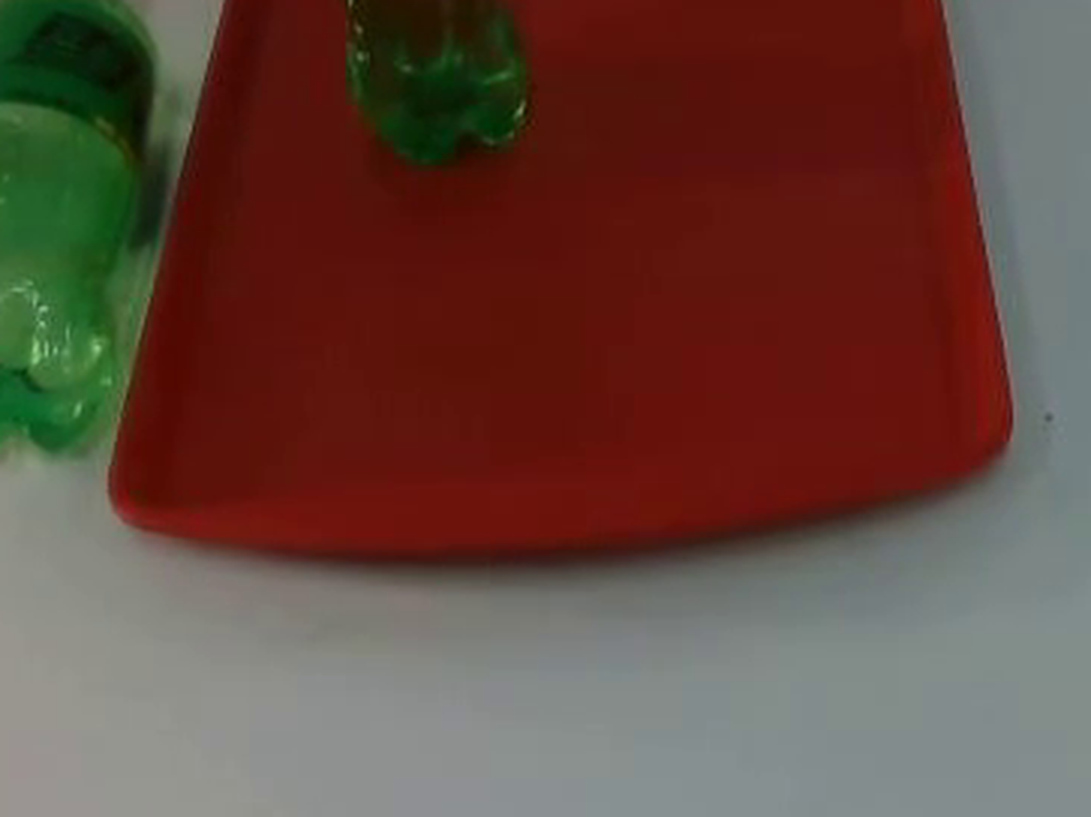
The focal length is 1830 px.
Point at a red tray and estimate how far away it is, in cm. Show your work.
Position in the image: (680, 316)
Endpoints: (181, 194), (963, 138)
Size in pixels = √((963 - 181)² + (194 - 138)²) = 784 px
Physical size ≈ 25.5 cm
Depth = focal length · physical size / size in pixels = 1830 · 25.5 / 784 = 59.5 cm
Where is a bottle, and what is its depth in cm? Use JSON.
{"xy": [1, 331], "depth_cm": 51.4}
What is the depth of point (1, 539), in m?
0.52
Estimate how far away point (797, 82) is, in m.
0.63
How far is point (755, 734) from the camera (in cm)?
46.2
